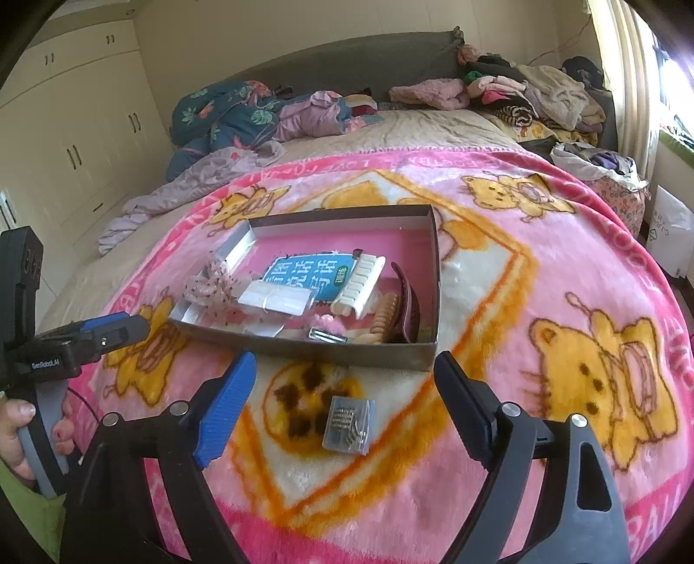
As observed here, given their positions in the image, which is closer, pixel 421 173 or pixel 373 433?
pixel 373 433

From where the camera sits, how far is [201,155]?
108.7 cm

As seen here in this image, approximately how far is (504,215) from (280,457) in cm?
43.3

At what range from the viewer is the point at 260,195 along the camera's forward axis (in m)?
0.59

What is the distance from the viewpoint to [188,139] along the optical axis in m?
1.10

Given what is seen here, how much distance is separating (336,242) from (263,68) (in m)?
2.16

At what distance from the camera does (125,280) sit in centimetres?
51.2

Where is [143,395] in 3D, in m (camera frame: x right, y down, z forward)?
(-0.248, 0.136, 0.239)

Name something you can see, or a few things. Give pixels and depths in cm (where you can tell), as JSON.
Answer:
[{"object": "shallow grey box", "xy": [347, 354], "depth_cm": 21.6}, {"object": "dark hair clip", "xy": [408, 304], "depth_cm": 22.7}, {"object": "lace bow", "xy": [213, 282]}, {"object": "pink cartoon blanket", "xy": [542, 304], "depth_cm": 22.4}]

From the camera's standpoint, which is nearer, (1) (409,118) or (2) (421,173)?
(2) (421,173)

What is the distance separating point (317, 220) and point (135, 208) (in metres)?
1.02

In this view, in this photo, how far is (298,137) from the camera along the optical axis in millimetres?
1206

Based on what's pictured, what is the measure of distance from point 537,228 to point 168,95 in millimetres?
3179

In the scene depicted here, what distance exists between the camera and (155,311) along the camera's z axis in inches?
13.83

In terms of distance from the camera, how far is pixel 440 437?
16.8 centimetres

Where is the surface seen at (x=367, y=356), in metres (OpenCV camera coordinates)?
(0.019, 0.058, 0.213)

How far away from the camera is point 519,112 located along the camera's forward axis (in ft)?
3.19

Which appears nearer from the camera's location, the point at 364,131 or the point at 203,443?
the point at 203,443
